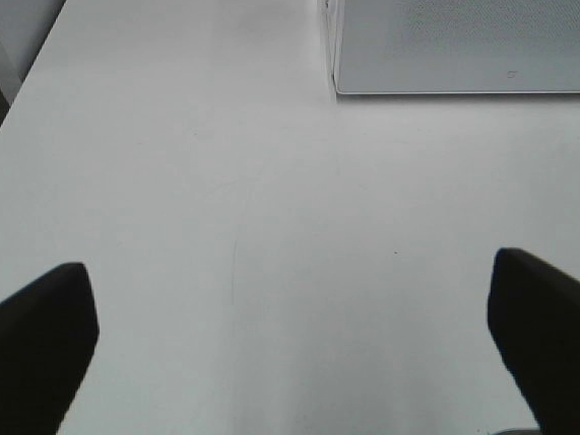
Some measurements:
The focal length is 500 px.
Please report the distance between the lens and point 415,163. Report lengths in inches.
19.1
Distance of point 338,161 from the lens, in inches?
19.1
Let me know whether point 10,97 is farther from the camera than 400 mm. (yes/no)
yes
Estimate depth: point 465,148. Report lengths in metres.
0.495
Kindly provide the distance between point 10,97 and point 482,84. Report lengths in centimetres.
53.3
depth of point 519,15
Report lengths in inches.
17.8
